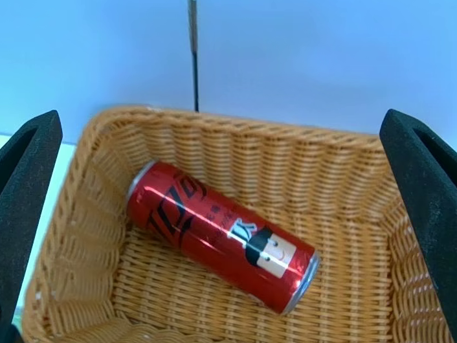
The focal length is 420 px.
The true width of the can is two inches.
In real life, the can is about six inches long.
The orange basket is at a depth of thirteen inches.
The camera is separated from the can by twelve inches.
